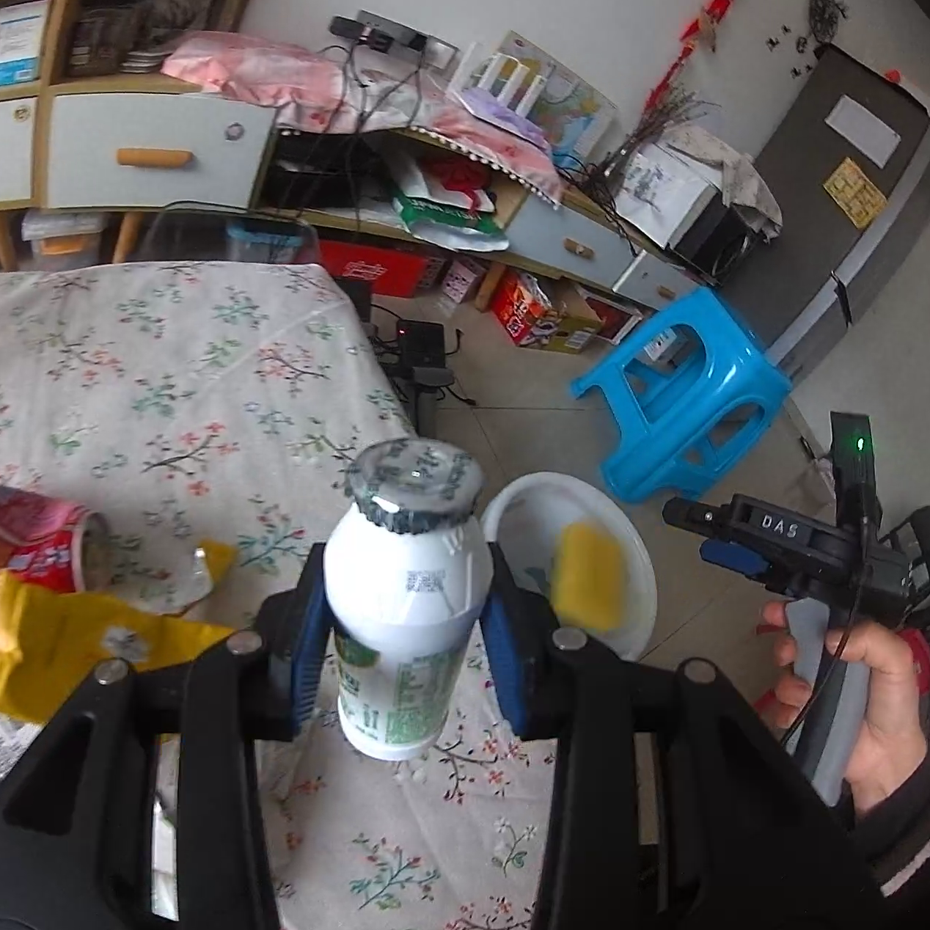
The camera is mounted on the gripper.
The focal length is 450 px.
Depth-wise, of the table at (x=141, y=364) and the slippery bottle at (x=400, y=604), the nearer is the slippery bottle.
The estimated width of the slippery bottle at (x=400, y=604) is 3.5 cm.
In the real scene, the table at (x=141, y=364) and the slippery bottle at (x=400, y=604) are separated by 27.4 cm, point to point.
